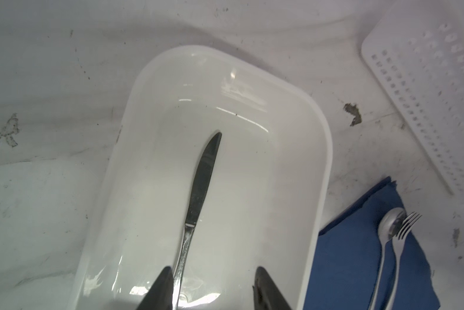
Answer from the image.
how far sideways is the navy-blue square paper napkin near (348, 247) from the tool tip
Roughly is fine.
right: 7 inches

Which is the closer one to the gripper tips, the spoon or the knife?
the knife

How far are the gripper fingertips from the fork? Roughly is fine.
around 12 inches

What's the z-distance of the white perforated basket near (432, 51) from the camera? Roughly is fine.
around 7 inches

How far vertically does the white perforated basket sit from the gripper's forward line, in the gripper's own frame? Roughly is fine.
up: 4 inches

